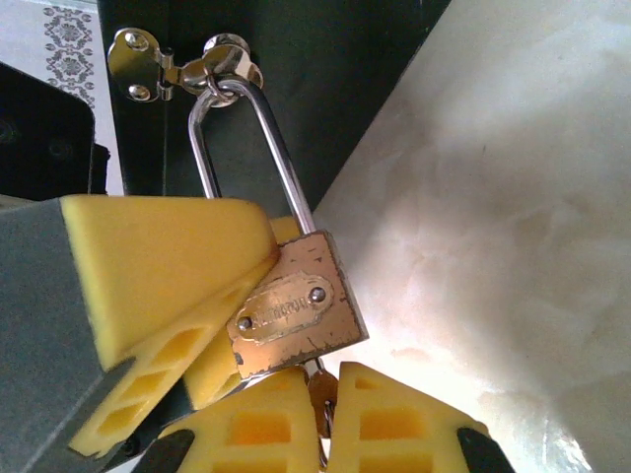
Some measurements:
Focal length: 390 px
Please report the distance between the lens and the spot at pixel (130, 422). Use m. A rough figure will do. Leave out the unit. 0.08
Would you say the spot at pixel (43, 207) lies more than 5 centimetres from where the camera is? yes
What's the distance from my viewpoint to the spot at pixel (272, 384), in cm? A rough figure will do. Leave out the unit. 8
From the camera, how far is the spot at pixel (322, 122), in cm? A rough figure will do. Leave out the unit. 14
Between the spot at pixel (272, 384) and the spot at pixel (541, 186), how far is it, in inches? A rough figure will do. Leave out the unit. 3
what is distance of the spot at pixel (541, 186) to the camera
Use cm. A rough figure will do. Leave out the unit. 8
